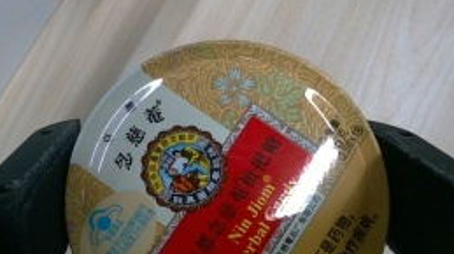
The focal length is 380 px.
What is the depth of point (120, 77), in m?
0.180
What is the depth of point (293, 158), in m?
0.078
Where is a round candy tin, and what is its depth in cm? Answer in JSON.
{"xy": [225, 202], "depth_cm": 7.7}
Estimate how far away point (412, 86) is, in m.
0.177
